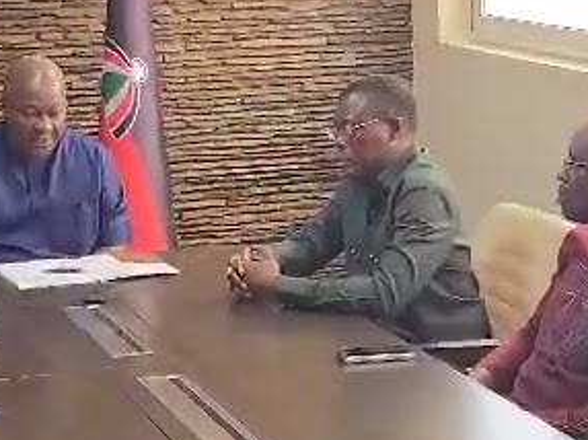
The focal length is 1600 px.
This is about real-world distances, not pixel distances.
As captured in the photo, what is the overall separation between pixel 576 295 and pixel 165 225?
116 centimetres

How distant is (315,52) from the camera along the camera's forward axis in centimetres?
342

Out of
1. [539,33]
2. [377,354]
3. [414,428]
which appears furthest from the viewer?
[539,33]

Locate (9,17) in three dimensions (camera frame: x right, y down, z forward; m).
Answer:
(-0.72, -0.51, 4.03)

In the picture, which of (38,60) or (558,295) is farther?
(38,60)

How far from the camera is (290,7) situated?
362cm

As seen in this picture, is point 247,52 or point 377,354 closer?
point 377,354

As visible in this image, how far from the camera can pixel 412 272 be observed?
10.5ft

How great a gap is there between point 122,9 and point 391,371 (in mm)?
1623

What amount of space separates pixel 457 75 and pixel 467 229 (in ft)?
1.02

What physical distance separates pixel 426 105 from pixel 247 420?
89 cm

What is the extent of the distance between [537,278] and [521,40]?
607mm

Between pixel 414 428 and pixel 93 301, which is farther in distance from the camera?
pixel 93 301

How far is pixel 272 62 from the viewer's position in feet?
11.7

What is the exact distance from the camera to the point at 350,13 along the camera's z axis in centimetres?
334

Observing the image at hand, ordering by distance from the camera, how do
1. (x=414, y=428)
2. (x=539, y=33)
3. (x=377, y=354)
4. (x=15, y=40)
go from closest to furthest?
(x=414, y=428), (x=377, y=354), (x=539, y=33), (x=15, y=40)

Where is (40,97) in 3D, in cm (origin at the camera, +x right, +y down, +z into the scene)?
(-59, -29, 371)

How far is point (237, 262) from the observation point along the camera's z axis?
3.30 metres

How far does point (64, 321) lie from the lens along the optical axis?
313 cm

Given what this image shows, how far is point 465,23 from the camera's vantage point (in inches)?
132

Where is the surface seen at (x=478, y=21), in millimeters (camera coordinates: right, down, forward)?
(377, -408, 3352)

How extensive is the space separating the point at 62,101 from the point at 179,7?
362mm

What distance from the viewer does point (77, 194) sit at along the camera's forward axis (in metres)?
3.74
